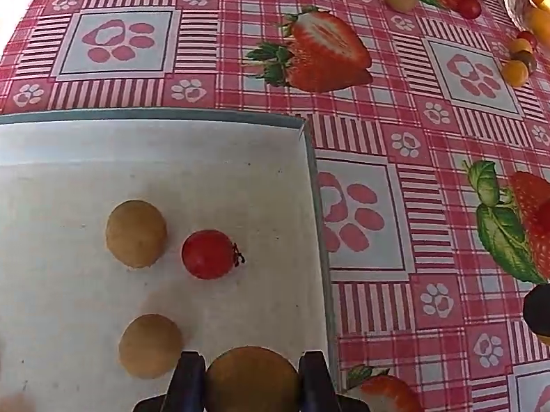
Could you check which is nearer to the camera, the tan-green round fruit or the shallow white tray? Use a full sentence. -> Comparing the tan-green round fruit and the shallow white tray, the smaller distance from the camera belongs to the tan-green round fruit.
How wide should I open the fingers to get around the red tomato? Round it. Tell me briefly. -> The red tomato is approximately 0.02 m in width.
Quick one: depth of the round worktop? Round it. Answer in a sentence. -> The distance from the camera to the round worktop comes out to 0.24 m.
